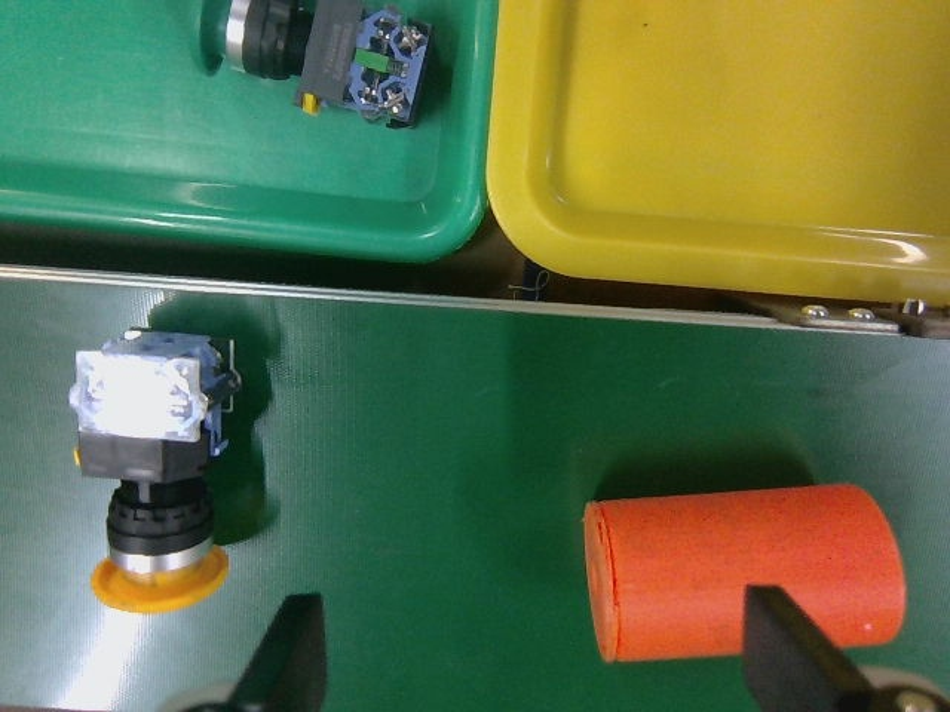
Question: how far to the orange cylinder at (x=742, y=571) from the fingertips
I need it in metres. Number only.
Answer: 0.065

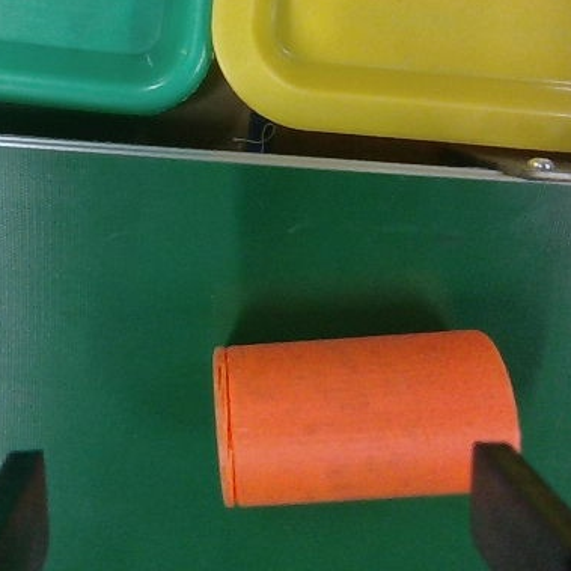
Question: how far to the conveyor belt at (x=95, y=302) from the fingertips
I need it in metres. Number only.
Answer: 0.079

